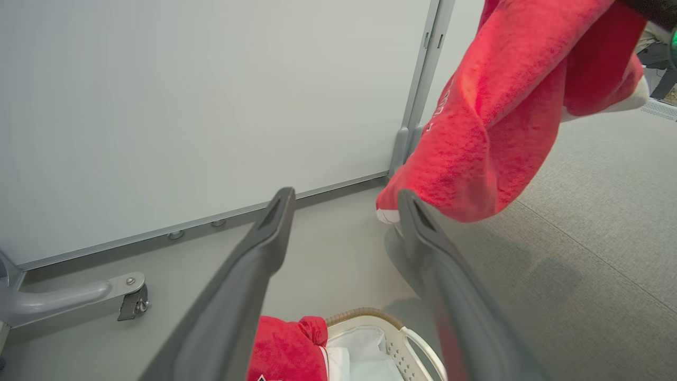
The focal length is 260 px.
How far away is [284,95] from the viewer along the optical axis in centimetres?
56.2

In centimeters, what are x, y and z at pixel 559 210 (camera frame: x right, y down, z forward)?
(31.5, 4.3, 35.7)

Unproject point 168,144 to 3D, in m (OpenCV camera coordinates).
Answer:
(-0.333, -0.072, 0.496)

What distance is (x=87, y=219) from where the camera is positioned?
0.491m

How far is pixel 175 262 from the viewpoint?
0.610 m

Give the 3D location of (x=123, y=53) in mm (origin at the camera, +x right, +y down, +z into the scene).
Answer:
(-339, -201, 388)

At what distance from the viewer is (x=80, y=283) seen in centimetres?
53.8

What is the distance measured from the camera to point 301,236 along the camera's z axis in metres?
0.713

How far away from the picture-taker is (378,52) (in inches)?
24.47

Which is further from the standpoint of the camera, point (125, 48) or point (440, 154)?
point (125, 48)

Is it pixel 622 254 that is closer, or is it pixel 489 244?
pixel 622 254

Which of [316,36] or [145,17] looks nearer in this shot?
[145,17]

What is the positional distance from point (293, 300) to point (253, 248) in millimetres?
548

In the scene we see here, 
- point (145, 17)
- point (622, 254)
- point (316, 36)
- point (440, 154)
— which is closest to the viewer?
point (440, 154)

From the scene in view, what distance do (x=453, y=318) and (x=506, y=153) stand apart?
148mm

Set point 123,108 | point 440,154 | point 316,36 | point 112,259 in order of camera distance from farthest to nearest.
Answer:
point 112,259
point 316,36
point 123,108
point 440,154

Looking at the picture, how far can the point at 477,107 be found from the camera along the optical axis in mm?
148

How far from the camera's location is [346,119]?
681mm

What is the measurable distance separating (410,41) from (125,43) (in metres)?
0.600

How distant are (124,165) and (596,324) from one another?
777 mm

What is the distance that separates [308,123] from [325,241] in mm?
320

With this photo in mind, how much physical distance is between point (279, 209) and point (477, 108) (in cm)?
12.7

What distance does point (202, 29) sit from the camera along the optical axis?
16.72 inches
